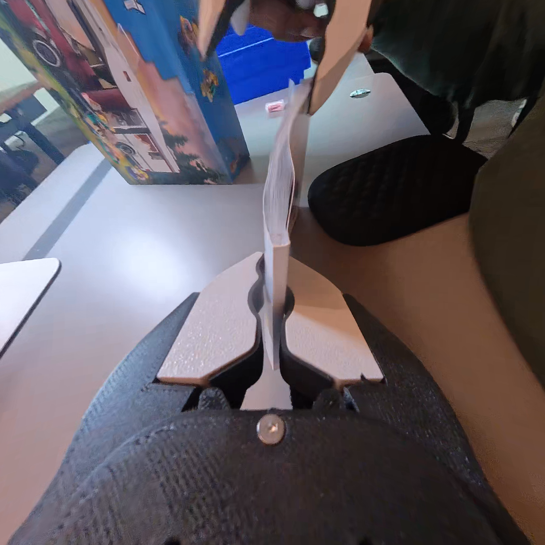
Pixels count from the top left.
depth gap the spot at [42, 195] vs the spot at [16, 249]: 10 cm
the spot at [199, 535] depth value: 4 cm
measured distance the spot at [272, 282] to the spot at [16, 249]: 51 cm
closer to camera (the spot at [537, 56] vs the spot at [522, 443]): the spot at [522, 443]
